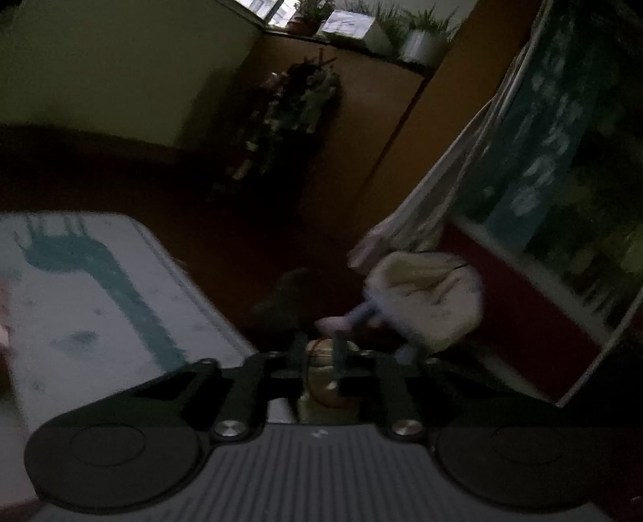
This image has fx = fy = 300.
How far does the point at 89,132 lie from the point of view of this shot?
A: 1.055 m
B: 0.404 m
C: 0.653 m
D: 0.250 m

A

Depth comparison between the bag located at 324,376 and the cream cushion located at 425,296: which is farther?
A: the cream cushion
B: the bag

A

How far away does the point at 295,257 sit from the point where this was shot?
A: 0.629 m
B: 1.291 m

B

